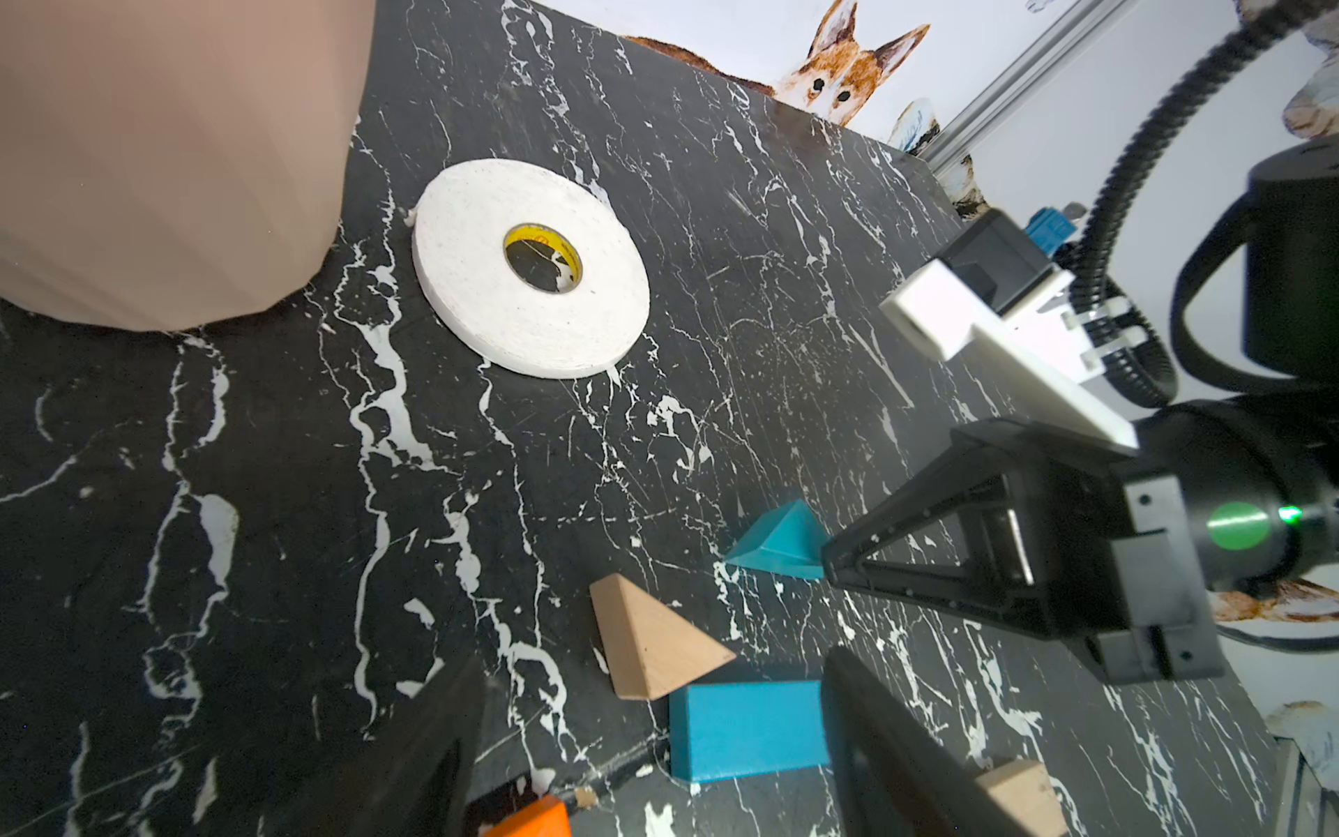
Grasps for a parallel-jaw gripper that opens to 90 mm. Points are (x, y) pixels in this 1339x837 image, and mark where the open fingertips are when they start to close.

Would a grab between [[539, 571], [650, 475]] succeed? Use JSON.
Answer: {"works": false, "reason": "misses"}

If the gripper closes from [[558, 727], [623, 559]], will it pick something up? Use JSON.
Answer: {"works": false, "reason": "slips"}

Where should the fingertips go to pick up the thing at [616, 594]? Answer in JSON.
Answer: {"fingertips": [[608, 730], [661, 594]]}

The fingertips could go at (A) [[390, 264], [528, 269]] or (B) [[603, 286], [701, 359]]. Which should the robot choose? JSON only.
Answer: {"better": "A", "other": "finger_hits_object"}

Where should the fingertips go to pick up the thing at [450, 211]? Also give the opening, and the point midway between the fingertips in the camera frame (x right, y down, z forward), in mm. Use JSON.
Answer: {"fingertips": [[397, 193], [533, 266]], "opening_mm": 68, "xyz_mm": [-93, -82, 233]}

